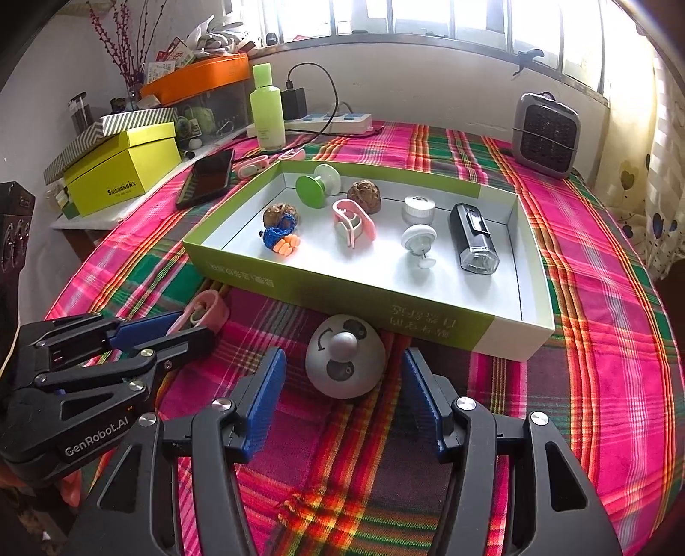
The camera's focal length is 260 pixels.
Is the camera closer to the spot at pixel (326,114) than to the spot at pixel (309,491)? Answer yes or no. -> no
Estimate the real-world distance between the spot at pixel (531,141) and the spot at pixel (311,377). (Unit: cm) A rough figure will do. Digits only. -> 45
Can you tell how far the spot at pixel (449,125) is from the camera? (Unit: cm) A rough figure will do. Digits only. -> 50
Between the spot at pixel (311,377) and the spot at pixel (200,284), what's closest to the camera? -> spot at pixel (311,377)
the depth at the spot at pixel (488,337)? (Unit: cm) A rough figure will do. Digits only. -> 12
Range to the spot at pixel (531,141)? (Unit: cm) A rough figure will do. Digits only. -> 29
